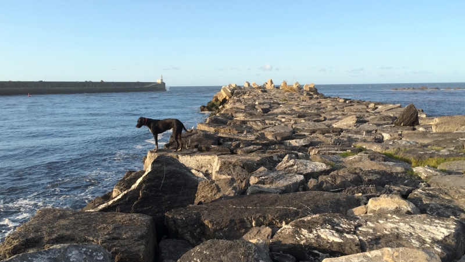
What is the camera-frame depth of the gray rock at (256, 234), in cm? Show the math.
Edges: (242, 236), (269, 242)
Real size across the line of sight: about 28.5 cm
Size in pixels = sqrt((269 - 242)^2 + (242 - 236)^2) = 28 px
Focal length: about 370 px
Depth = focal length * real size / size in pixels = 370 * 28.5 / 28 = 376.6 cm
